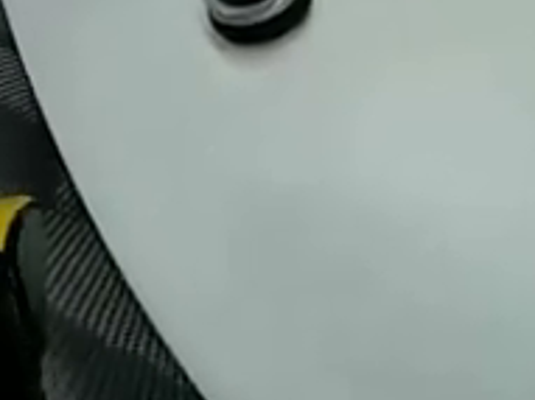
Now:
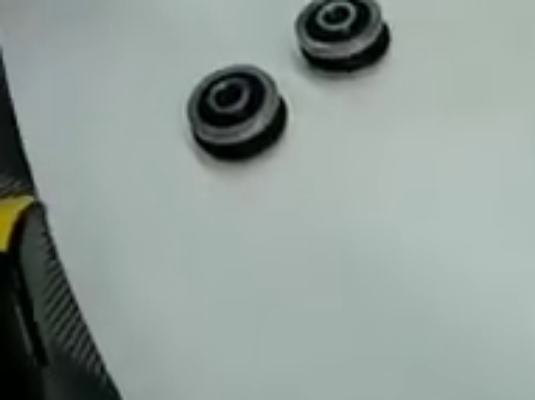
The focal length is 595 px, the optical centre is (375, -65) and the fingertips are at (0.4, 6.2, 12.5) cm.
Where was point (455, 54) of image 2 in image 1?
out of view
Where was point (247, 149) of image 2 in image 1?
[268, 31]
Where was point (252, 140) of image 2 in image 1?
[274, 19]
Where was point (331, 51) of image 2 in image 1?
out of view
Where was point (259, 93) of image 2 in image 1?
out of view
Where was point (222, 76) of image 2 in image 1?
out of view
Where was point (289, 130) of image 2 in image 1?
[314, 7]
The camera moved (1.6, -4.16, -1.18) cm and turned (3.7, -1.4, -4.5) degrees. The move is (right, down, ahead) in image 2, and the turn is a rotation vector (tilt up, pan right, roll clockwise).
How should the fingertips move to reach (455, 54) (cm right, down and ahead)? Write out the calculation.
Match in image 1: out of view, so can't triangulate
Depth by eye ~ 27.2 cm
Right of the camera ~ 3.7 cm
Down from the camera ~ 5.6 cm
Offset = (right, down, depth) - fingertips = (3.7, 5.6, 27.2) - (0.4, 6.2, 12.5) = (3.3, -0.6, 14.7) cm
Would closing now pinch that exact spot? no
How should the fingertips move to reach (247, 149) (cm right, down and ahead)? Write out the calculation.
Match in image 1: (268, 31)
Lens distortion: too large to triangulate
Depth by eye ~ 23.4 cm
Right of the camera ~ -5.3 cm
Down from the camera ~ 9.0 cm
Offset = (right, down, depth) - fingertips = (-5.3, 9.0, 23.4) - (0.4, 6.2, 12.5) = (-5.7, 2.8, 10.9) cm
Would closing now pinch that exact spot? no
